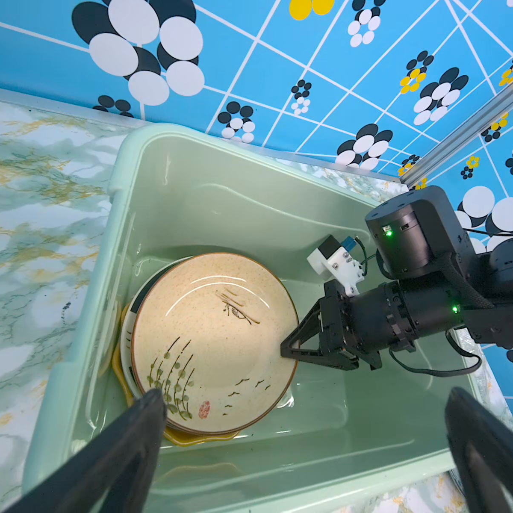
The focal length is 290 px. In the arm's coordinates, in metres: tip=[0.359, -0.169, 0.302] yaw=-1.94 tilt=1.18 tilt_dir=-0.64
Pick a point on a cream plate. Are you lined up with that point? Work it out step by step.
Cream plate: at (213, 341)
Spot straight below the gripper: (145, 444)
Error right in the image ~ 0.038 m
Error up in the image ~ 0.092 m
Image right, in the arm's axes = (cos(yaw), sin(yaw)) = (cos(-1.94), sin(-1.94)) = (-0.361, -0.933)
Image up, in the arm's axes = (-sin(yaw), cos(yaw)) = (0.933, -0.361)
Move = error right * image right + error up * image up = 0.038 * (-0.361, -0.933) + 0.092 * (0.933, -0.361) = (0.072, -0.069) m
Goal = tip + move = (0.359, -0.169) + (0.072, -0.069) = (0.431, -0.238) m
Distance to move = sqrt(0.072**2 + (-0.069)**2) = 0.100 m
Lined up (within 0.02 m)? 0.100 >= 0.02, so no
